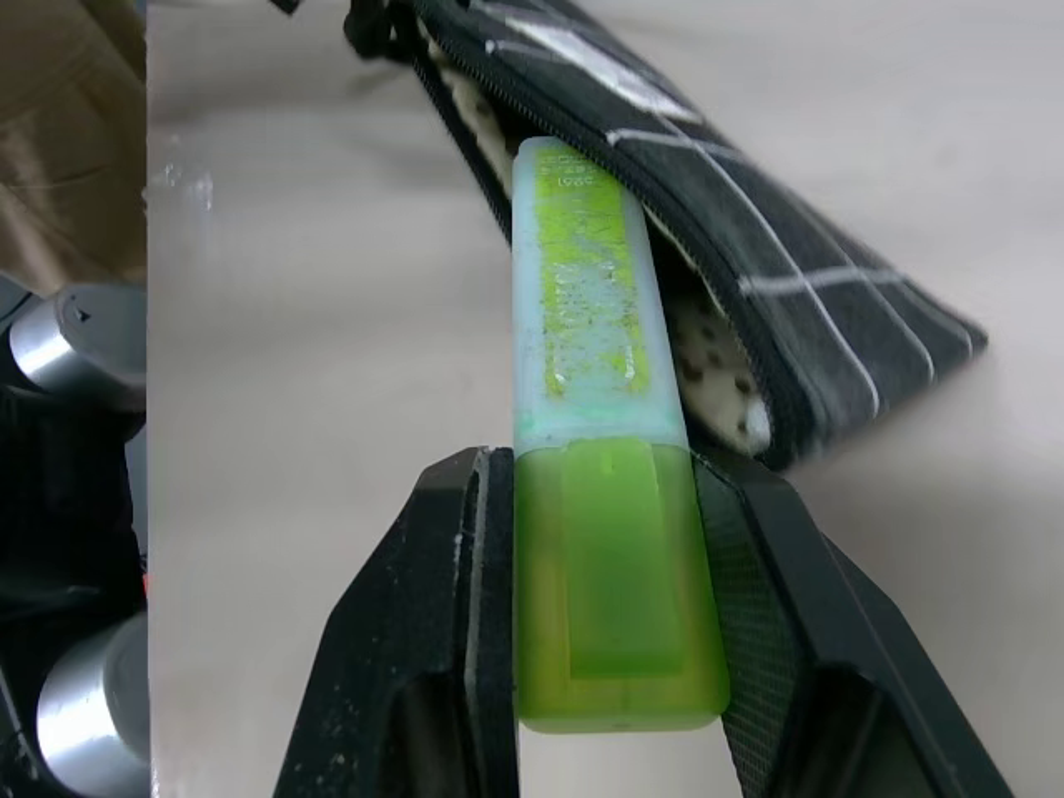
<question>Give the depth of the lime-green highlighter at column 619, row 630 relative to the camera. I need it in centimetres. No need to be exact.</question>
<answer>7</answer>
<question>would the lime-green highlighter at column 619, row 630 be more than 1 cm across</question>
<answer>yes</answer>
